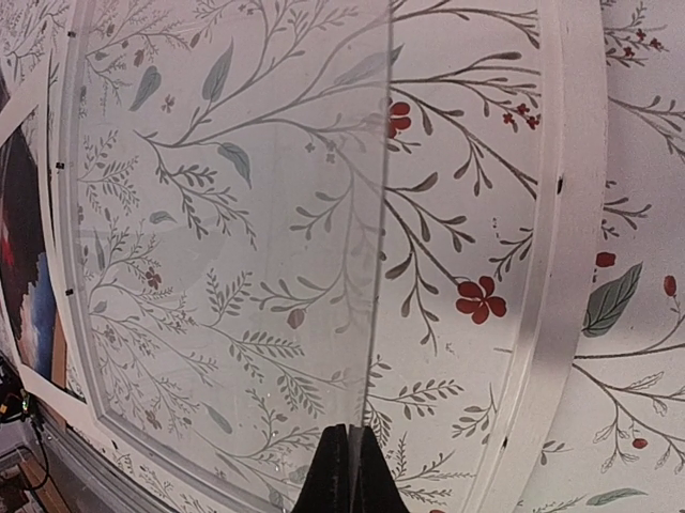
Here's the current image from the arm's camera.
What's the distance to the spot at pixel x=210, y=185 from the camera position? Round it. Write numbers in words. -> seven inches
Depth to the spot at pixel x=239, y=169, please. Round it. Write numbers in words. -> six inches
Give me the direct distance from the spot at pixel x=493, y=481 to the spot at pixel x=340, y=70. Round it. Write numbers in words. -> eight inches
Estimate the camera's range to the spot at pixel x=224, y=493. Round it. Write numbers in words. -> eight inches
Depth estimate for the spot at pixel x=299, y=135, please. Round it. Write numbers in words. -> six inches
Say the depth of the spot at pixel x=340, y=70. Round it. Write numbers in words. -> five inches
distance camera the spot at pixel x=493, y=481
Round it. Write numbers in words. -> five inches
Is it more than 2.4 inches from the camera to the spot at pixel x=320, y=276? Return a boolean. -> true
